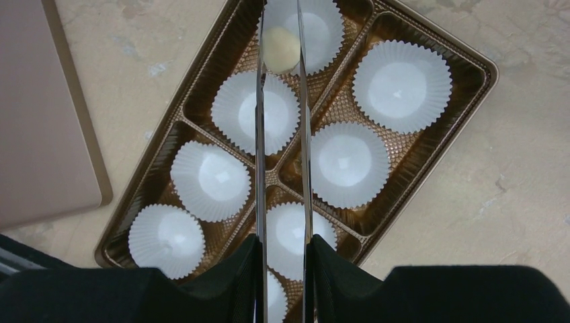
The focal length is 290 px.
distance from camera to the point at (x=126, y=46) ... 11.7 inches
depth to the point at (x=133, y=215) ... 11.1 inches
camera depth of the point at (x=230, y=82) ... 10.1 inches
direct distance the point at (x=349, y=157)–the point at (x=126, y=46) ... 9.9 inches
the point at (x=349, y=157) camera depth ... 10.2 inches
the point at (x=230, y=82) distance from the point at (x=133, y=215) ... 6.3 inches
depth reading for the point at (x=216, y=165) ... 10.7 inches
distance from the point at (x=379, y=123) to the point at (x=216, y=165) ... 5.9 inches
